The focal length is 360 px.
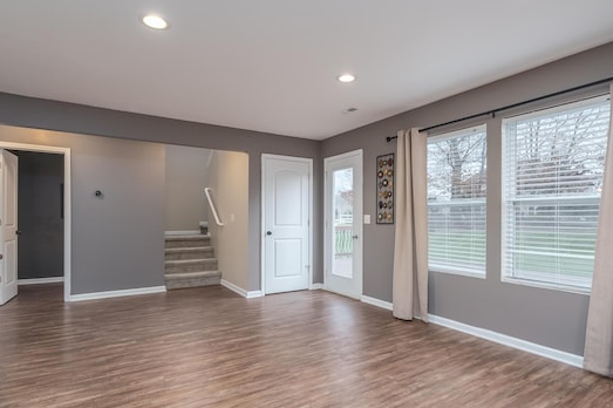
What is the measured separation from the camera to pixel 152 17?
238cm

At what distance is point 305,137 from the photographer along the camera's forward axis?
18.6ft

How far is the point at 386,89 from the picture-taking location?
3.61 m

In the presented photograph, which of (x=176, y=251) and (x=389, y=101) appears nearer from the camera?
(x=389, y=101)

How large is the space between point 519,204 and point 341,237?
2709 mm

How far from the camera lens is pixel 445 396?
2.25 metres

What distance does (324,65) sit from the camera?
3.05 meters

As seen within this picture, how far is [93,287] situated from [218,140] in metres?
2.73

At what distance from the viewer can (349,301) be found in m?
4.89

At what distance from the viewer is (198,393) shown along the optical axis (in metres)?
2.36

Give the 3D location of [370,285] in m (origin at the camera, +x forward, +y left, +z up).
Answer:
(4.79, -0.87, -1.10)

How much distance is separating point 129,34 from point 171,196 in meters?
5.51

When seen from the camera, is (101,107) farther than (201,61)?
Yes

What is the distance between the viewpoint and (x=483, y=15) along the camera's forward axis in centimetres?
230

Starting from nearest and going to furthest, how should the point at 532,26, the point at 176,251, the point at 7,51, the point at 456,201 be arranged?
the point at 532,26
the point at 7,51
the point at 456,201
the point at 176,251

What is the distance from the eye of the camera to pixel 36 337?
353 cm

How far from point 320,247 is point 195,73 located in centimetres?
336

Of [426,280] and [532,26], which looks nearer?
[532,26]

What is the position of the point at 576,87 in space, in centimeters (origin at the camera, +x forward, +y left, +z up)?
(275, -208, 90)

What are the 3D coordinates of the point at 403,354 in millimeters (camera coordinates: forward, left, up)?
(2965, -821, -1269)

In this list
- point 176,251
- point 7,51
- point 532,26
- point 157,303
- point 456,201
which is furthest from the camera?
point 176,251

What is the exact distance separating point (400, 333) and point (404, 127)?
7.74 ft

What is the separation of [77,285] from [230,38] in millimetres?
4228
